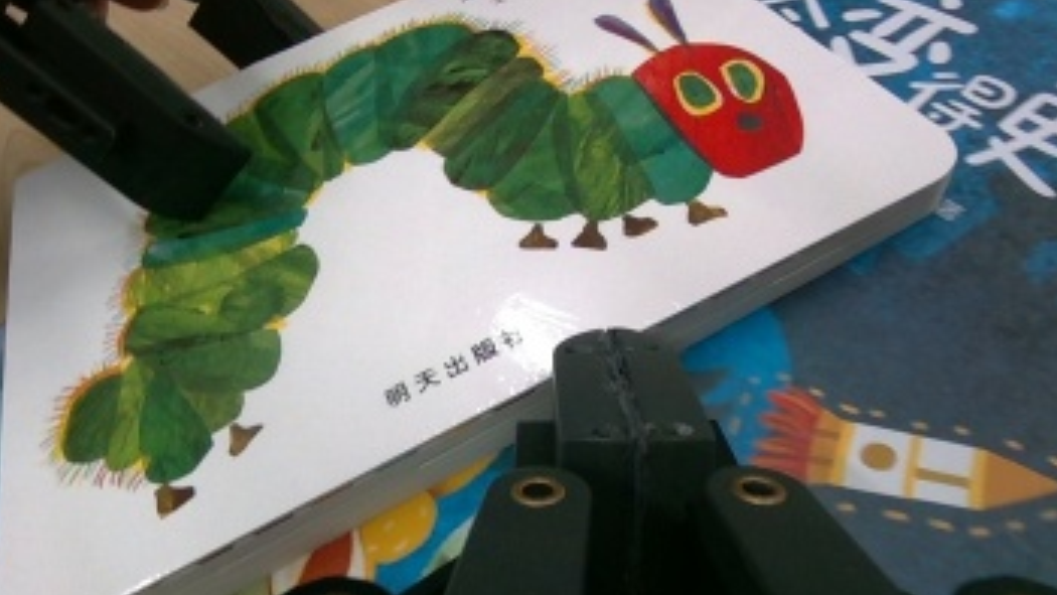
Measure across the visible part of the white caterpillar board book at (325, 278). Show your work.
Actual size ≈ 16.1 cm
Opposite edges: (2, 452), (792, 27)
Size in pixels = √((792 - 2)² + (452 - 27)²) = 897 px
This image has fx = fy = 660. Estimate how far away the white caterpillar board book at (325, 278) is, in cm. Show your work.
Distance from the camera = focal length × actual size / size in pixels = 660 × 16.1 / 897 = 11.8 cm
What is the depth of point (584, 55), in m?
0.14
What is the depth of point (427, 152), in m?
0.13
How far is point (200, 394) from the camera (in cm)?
10.4
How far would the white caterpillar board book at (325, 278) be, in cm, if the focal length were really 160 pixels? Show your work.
Distance from the camera = focal length × actual size / size in pixels = 160 × 16.1 / 897 = 2.9 cm
